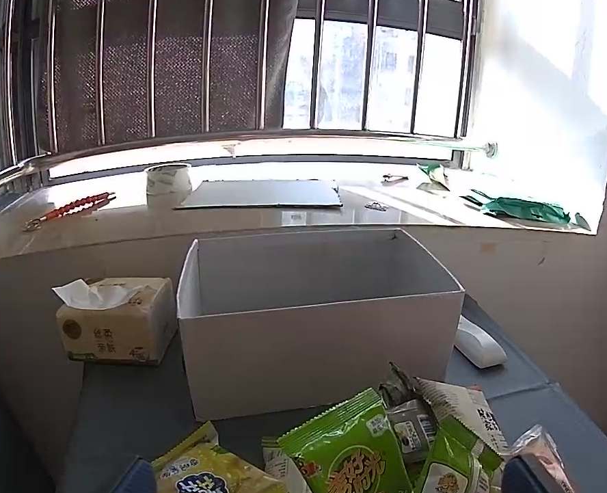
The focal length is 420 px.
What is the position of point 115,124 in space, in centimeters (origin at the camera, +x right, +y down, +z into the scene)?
(-44.3, -30.9, 90.7)

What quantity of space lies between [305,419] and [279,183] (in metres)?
0.545

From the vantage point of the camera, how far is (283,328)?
367mm

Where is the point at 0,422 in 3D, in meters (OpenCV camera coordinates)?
(-0.525, 0.261, 0.529)

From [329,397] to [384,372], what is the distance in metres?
0.064

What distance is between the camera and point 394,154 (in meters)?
1.179

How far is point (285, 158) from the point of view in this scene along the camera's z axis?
3.589 feet

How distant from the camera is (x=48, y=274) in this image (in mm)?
536

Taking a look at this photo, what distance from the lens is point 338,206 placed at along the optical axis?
2.295 ft

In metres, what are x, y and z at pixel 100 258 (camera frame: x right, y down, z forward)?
(-0.286, 0.005, 0.547)

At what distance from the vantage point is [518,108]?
92.8 cm

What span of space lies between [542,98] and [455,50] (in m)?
0.294

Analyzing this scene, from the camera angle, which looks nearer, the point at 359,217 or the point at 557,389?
the point at 557,389

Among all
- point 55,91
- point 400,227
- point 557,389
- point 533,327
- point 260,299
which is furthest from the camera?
point 55,91

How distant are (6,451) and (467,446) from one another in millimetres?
717

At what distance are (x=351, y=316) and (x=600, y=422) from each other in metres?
1.094

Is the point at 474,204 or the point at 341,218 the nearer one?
the point at 341,218

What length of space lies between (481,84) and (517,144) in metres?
0.244

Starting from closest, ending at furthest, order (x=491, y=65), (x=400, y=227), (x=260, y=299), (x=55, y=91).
(x=260, y=299)
(x=400, y=227)
(x=55, y=91)
(x=491, y=65)

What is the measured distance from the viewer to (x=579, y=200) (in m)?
0.744

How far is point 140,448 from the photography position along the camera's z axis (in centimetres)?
34.5

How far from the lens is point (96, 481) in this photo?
0.985 ft

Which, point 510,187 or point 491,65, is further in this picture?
point 491,65
